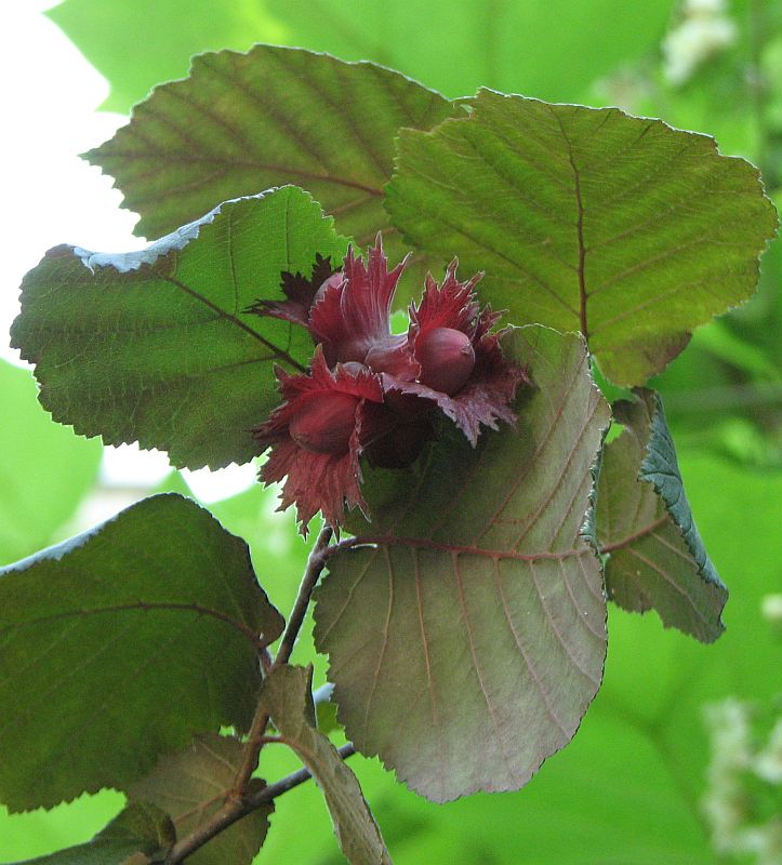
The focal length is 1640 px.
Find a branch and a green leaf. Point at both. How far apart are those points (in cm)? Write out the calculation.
Branch: pixel (282, 657), depth: about 37.0 cm
Green leaf: pixel (477, 593), depth: about 35.2 cm
Difference in the image plane: about 4.6 cm
Depth difference = 37.0 - 35.2 = 1.8 cm
Straight-line distance = sqrt(difference in the image plane^2 + depth difference^2) = sqrt(4.6^2 + 1.8^2) = 4.9 cm
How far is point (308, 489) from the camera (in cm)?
34.4
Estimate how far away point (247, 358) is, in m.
0.374
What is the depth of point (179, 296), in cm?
36.4
